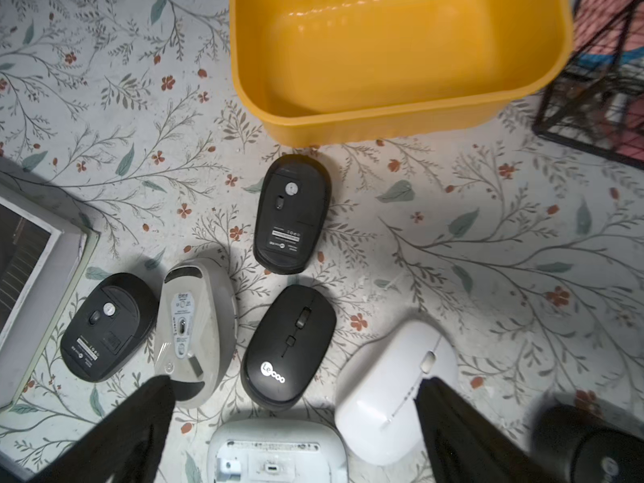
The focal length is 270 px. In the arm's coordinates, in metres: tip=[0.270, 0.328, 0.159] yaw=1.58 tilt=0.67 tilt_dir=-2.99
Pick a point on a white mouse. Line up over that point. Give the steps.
White mouse: at (396, 393)
Where the gripper would land: (317, 336)
Error right in the picture ≈ 0.059 m
Error up in the picture ≈ -0.037 m
Picture right, in the arm's axes = (cos(yaw), sin(yaw)) = (cos(1.58), sin(1.58)) = (-0.009, 1.000)
Picture up, in the arm's axes = (-sin(yaw), cos(yaw)) = (-1.000, -0.009)
Move = error right × picture right + error up × picture up = 0.059 × (-0.009, 1.000) + (-0.037) × (-1.000, -0.009) = (0.036, 0.059) m
Target = tip + move = (0.270, 0.328) + (0.036, 0.059) = (0.306, 0.387) m
Distance to move = √(0.036² + 0.059²) = 0.069 m
Lined up before moving (within 0.02 m)? 0.069 ≥ 0.02, so no
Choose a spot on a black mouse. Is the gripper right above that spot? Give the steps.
Black mouse: at (289, 346)
Where the gripper would land: (317, 336)
Error right in the picture ≈ -0.023 m
Error up in the picture ≈ -0.007 m
Picture right, in the arm's axes = (cos(yaw), sin(yaw)) = (cos(1.58), sin(1.58)) = (-0.009, 1.000)
Picture up, in the arm's axes = (-sin(yaw), cos(yaw)) = (-1.000, -0.009)
Move = error right × picture right + error up × picture up = -0.023 × (-0.009, 1.000) + (-0.007) × (-1.000, -0.009) = (0.007, -0.023) m
Target = tip + move = (0.270, 0.328) + (0.007, -0.023) = (0.277, 0.305) m
Distance to move = √(0.007² + (-0.023)²) = 0.024 m
Lined up (within 0.02 m)? 0.024 ≥ 0.02, so no
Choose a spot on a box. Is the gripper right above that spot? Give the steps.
Box: at (396, 62)
Where the gripper would land: (317, 336)
Error right in the picture ≈ 0.078 m
Error up in the picture ≈ 0.239 m
Picture right, in the arm's axes = (cos(yaw), sin(yaw)) = (cos(1.58), sin(1.58)) = (-0.009, 1.000)
Picture up, in the arm's axes = (-sin(yaw), cos(yaw)) = (-1.000, -0.009)
Move = error right × picture right + error up × picture up = 0.078 × (-0.009, 1.000) + 0.239 × (-1.000, -0.009) = (-0.240, 0.076) m
Target = tip + move = (0.270, 0.328) + (-0.240, 0.076) = (0.030, 0.404) m
Distance to move = √((-0.240)² + 0.076²) = 0.252 m
Lined up (within 0.02 m)? 0.252 ≥ 0.02, so no
